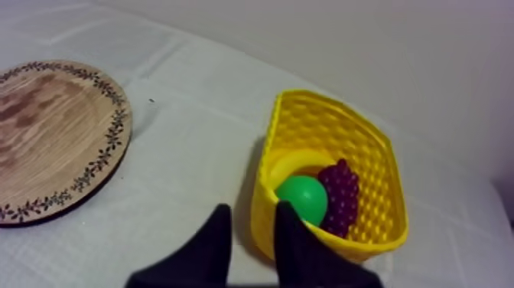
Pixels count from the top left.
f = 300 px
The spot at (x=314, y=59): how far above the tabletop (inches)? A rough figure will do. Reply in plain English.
Its height is 2 inches.
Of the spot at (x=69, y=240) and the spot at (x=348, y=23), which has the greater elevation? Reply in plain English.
The spot at (x=348, y=23) is higher.
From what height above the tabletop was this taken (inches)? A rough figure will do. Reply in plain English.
The camera is at 12 inches.
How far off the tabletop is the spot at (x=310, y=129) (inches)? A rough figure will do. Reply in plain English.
It's 2 inches up.
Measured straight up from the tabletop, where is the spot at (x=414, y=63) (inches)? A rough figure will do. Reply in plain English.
It's 6 inches up.
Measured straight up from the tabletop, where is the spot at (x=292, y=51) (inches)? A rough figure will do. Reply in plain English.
Its height is 2 inches.
